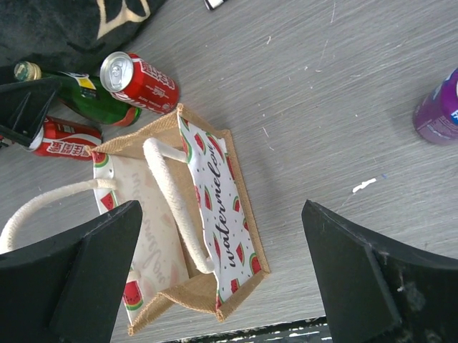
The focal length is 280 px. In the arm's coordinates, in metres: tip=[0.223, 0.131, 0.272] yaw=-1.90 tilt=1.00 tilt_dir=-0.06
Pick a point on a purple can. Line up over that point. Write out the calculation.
Purple can: at (436, 116)
Going straight down, the gripper lands at: (294, 199)
Gap right in the picture ≈ 0.149 m
Gap up in the picture ≈ 0.083 m
Picture right, in the arm's axes = (cos(yaw), sin(yaw)) = (cos(-1.90), sin(-1.90)) = (-0.323, -0.946)
Picture up, in the arm's axes = (-sin(yaw), cos(yaw)) = (0.946, -0.323)
Move = gap right × picture right + gap up × picture up = 0.149 × (-0.323, -0.946) + 0.083 × (0.946, -0.323) = (0.030, -0.168) m
Goal = tip + move = (0.223, 0.131) + (0.030, -0.168) = (0.253, -0.037) m
Length of the move = √(0.030² + (-0.168)²) = 0.171 m
Lined up to begin with (within 0.02 m)? 0.171 ≥ 0.02, so no
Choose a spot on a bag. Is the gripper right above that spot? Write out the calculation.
Bag: at (215, 169)
Going straight down, the gripper lands at: (294, 199)
Gap right in the picture ≈ -0.083 m
Gap up in the picture ≈ 0.038 m
Picture right, in the arm's axes = (cos(yaw), sin(yaw)) = (cos(-1.90), sin(-1.90)) = (-0.323, -0.946)
Picture up, in the arm's axes = (-sin(yaw), cos(yaw)) = (0.946, -0.323)
Move = gap right × picture right + gap up × picture up = -0.083 × (-0.323, -0.946) + 0.038 × (0.946, -0.323) = (0.063, 0.066) m
Goal = tip + move = (0.223, 0.131) + (0.063, 0.066) = (0.286, 0.197) m
Length of the move = √(0.063² + 0.066²) = 0.091 m
Lined up (within 0.02 m)? 0.091 ≥ 0.02, so no
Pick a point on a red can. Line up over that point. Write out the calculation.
Red can: at (134, 82)
Going straight down, the gripper lands at: (294, 199)
Gap right in the picture ≈ -0.184 m
Gap up in the picture ≈ 0.153 m
Picture right, in the arm's axes = (cos(yaw), sin(yaw)) = (cos(-1.90), sin(-1.90)) = (-0.323, -0.946)
Picture up, in the arm's axes = (-sin(yaw), cos(yaw)) = (0.946, -0.323)
Move = gap right × picture right + gap up × picture up = -0.184 × (-0.323, -0.946) + 0.153 × (0.946, -0.323) = (0.204, 0.125) m
Goal = tip + move = (0.223, 0.131) + (0.204, 0.125) = (0.427, 0.256) m
Length of the move = √(0.204² + 0.125²) = 0.239 m
Lined up to begin with (within 0.02 m)? 0.239 ≥ 0.02, so no
